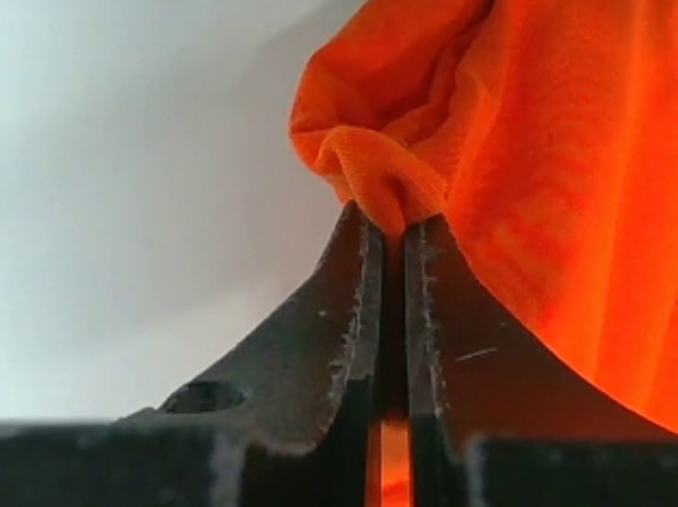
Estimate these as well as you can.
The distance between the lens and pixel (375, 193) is 14.5 cm.
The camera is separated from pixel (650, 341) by 22.7 cm.
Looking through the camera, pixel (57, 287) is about 19.3 cm away.
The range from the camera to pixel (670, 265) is 22.5 cm.
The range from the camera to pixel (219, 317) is 20.8 cm.
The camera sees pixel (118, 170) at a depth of 19.5 cm.
